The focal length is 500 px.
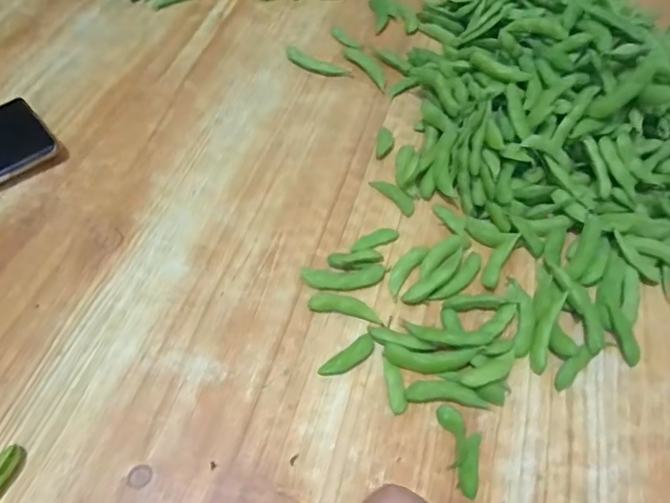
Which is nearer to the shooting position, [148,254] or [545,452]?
[545,452]

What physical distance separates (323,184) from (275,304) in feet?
0.363

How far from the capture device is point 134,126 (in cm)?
42.0

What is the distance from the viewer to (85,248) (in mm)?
354

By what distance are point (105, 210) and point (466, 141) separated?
276mm

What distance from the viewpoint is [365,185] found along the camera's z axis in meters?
0.397

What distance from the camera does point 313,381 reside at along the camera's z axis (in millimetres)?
310

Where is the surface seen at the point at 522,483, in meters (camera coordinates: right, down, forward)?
(0.105, 0.130, 0.280)

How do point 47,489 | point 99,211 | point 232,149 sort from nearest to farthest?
point 47,489 < point 99,211 < point 232,149

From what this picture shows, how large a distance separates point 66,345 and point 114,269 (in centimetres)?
5.9

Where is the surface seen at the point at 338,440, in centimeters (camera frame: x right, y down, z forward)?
(0.2, 10.9, 29.0)

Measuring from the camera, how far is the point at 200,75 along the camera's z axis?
0.459 m

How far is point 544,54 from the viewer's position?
15.58 inches

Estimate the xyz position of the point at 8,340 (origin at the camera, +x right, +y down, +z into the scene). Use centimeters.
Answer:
(-20.4, 5.6, 31.3)

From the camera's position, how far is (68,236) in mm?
359

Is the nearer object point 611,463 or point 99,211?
point 611,463

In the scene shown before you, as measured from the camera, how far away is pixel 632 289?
0.344 meters

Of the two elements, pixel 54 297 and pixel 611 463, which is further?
pixel 54 297

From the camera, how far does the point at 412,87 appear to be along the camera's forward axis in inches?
18.22

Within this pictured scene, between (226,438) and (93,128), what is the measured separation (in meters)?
0.285

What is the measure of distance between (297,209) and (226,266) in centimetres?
7.1

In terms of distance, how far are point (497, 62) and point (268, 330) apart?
29.0 centimetres

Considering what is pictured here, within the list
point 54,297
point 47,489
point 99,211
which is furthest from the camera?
point 99,211
